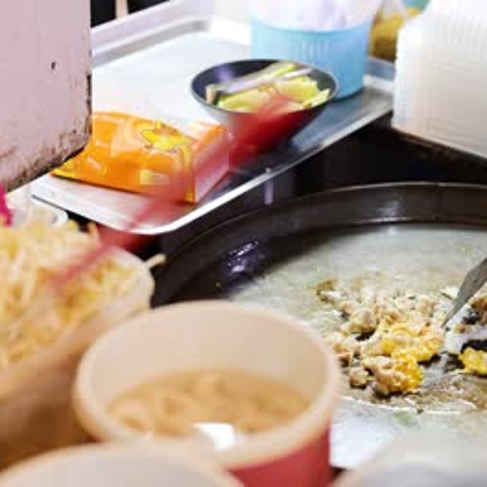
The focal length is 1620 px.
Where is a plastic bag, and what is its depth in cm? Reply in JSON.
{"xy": [150, 157], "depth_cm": 169.7}
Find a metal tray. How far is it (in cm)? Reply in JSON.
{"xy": [165, 95], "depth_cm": 196.3}
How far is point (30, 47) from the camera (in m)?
1.43
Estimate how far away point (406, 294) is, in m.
1.60
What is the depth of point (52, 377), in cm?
106.0
